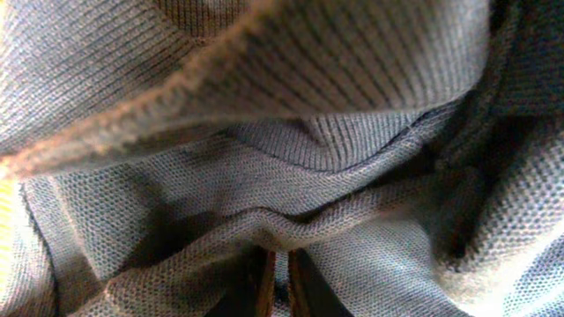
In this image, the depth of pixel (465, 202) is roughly 7.6 cm.
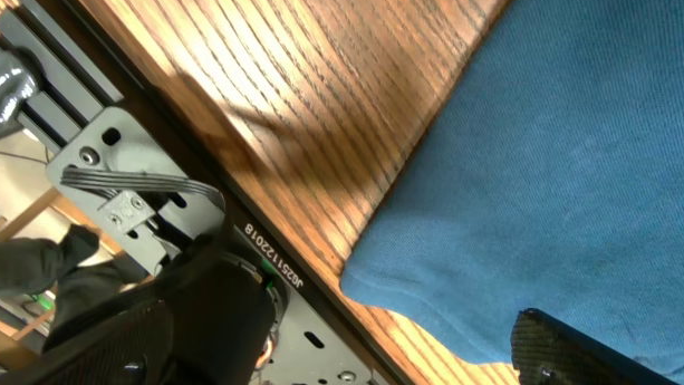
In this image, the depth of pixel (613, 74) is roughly 13.3 cm.
